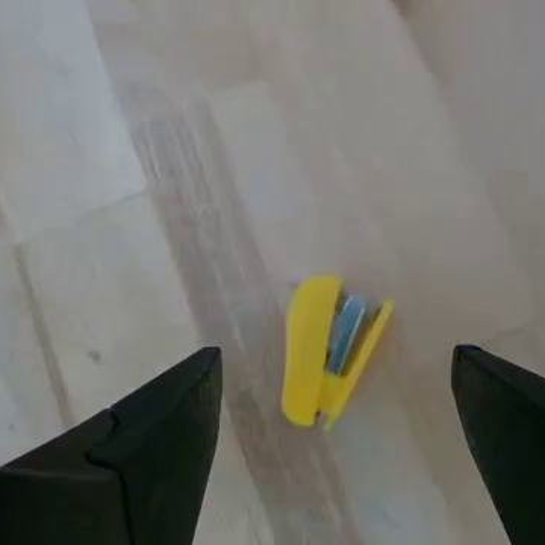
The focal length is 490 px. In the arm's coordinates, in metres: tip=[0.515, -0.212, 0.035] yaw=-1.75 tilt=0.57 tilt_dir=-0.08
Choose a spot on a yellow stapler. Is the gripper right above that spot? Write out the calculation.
Yellow stapler: at (335, 323)
Going straight down, the gripper lands at: (334, 366)
Error right in the picture ≈ 0.000 m
Error up in the picture ≈ 0.010 m
Picture right, in the arm's axes = (cos(yaw), sin(yaw)) = (cos(-1.75), sin(-1.75)) = (-0.178, -0.984)
Picture up, in the arm's axes = (-sin(yaw), cos(yaw)) = (0.984, -0.178)
Move = error right × picture right + error up × picture up = 0.000 × (-0.178, -0.984) + 0.010 × (0.984, -0.178) = (0.010, -0.002) m
Goal = tip + move = (0.515, -0.212) + (0.010, -0.002) = (0.525, -0.214) m
Distance to move = √(0.010² + (-0.002)²) = 0.010 m
Lined up (within 0.02 m)? 0.010 < 0.02, so yes
